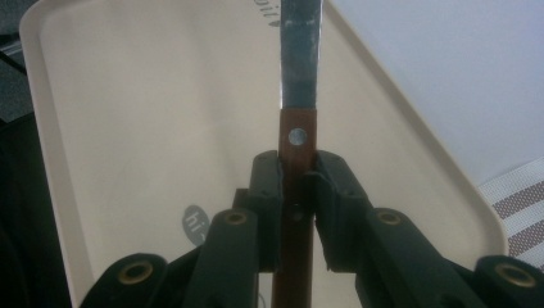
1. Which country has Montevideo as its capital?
Uruguay
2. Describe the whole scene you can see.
My dark gripper fingers are closed around the brown wooden handle of a utensil with a flat metal blade. Beneath it is a beige tray with grey printed marks, next to a pale surface and some striped material on the right.
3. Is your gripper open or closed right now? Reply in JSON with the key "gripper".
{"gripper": "closed"}
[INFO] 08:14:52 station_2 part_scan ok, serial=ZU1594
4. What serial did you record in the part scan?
The serial recorded was ZU1594.
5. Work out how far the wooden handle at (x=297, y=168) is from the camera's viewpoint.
8.9 centimeters.
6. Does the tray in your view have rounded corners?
Yes, the tray's corners are rounded.
